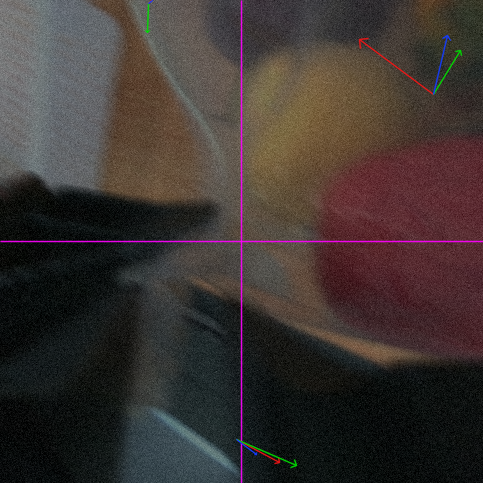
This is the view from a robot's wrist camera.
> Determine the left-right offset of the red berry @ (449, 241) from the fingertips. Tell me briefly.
7.1 centimeters right, roughly.
